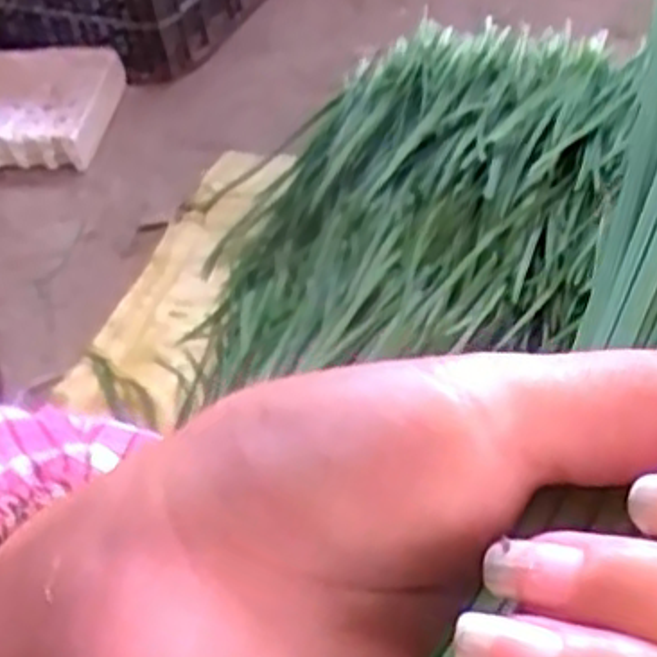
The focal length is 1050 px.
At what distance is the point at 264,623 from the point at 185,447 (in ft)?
0.085

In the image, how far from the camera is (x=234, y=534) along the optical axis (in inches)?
5.39

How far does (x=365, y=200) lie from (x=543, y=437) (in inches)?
37.27

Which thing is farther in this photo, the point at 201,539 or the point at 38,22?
the point at 38,22

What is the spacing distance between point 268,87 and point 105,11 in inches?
9.58

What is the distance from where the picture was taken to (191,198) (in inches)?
50.90

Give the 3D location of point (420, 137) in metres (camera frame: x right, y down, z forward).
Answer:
(0.095, -0.197, 1.077)

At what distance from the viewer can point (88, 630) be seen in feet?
0.459

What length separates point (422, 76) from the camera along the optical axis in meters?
1.173

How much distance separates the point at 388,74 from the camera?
124.1 centimetres

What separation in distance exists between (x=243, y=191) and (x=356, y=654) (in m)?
1.163

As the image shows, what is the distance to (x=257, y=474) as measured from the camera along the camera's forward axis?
0.136 m

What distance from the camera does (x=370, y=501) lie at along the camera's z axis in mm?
130

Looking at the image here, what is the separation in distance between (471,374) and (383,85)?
1.140m

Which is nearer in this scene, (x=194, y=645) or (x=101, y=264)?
(x=194, y=645)

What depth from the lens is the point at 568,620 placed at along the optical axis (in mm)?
117

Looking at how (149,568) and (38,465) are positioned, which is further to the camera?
(38,465)

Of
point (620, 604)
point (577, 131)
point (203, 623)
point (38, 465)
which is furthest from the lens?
point (577, 131)

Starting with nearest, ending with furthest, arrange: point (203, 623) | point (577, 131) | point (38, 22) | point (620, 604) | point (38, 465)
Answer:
point (620, 604) → point (203, 623) → point (38, 465) → point (577, 131) → point (38, 22)

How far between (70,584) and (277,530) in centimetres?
3.5

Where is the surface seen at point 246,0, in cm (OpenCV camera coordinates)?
(-12.7, -51.4, 165.9)

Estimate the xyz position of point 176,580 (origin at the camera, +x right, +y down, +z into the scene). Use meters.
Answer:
(-0.020, 0.033, 0.138)

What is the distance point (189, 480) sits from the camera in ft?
0.466
